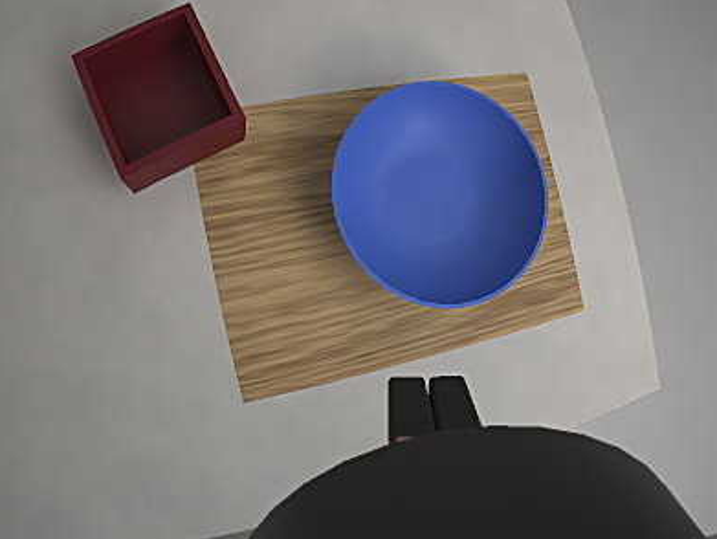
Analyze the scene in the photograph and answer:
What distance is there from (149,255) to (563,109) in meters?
0.349

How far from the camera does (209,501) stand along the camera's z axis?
361 millimetres

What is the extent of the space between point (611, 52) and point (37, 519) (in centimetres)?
157.3

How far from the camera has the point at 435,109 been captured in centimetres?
39.0

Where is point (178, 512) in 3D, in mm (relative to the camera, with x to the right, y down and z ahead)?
(-127, 171, 355)

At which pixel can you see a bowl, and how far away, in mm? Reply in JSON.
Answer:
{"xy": [439, 195], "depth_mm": 404}

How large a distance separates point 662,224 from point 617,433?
56.5cm

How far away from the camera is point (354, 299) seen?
15.39 inches

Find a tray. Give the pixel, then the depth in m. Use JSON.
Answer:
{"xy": [160, 98], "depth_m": 0.366}

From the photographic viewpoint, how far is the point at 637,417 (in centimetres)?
129.1

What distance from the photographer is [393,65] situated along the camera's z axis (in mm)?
408

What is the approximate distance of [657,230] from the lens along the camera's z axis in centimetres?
133.6

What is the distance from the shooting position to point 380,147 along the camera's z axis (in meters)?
0.391

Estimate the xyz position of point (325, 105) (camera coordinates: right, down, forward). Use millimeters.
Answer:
(-24, -119, 394)

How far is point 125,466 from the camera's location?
1.148 feet

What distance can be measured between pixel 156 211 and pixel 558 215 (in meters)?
0.306
